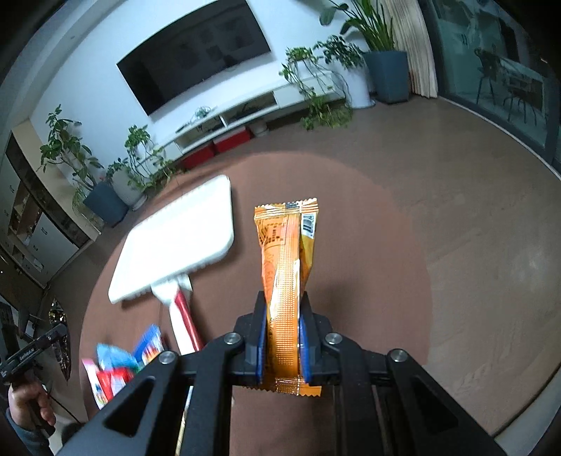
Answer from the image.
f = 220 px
<question>Please tell me the depth of pixel (374, 155) as seen from the camera. No need to be exact. Don't use digits.</question>
<answer>One hundred ten centimetres</answer>
<question>What distance separates pixel (463, 256) from pixel (357, 252)? No need to be exact. Don't use digits.</question>
<answer>Sixty-nine centimetres</answer>
<question>What's the camera's distance to pixel (150, 119)? No need to be exact. Don't use digits.</question>
<answer>One hundred fifty-nine centimetres</answer>
<question>Can you tell how far pixel (327, 396) is from the camera? No need to be exact. Don't use digits.</question>
<answer>Fourteen centimetres</answer>
<question>Depth-wise, which is further back, pixel (357, 252) or pixel (290, 175)?</question>
<answer>Pixel (290, 175)</answer>
<question>Which one's nearer, pixel (166, 281) or pixel (463, 256)?</question>
<answer>Pixel (166, 281)</answer>
<question>distance pixel (166, 281) and pixel (327, 396)
No need to be exact. Don't use digits.</question>
<answer>Twenty-three centimetres</answer>
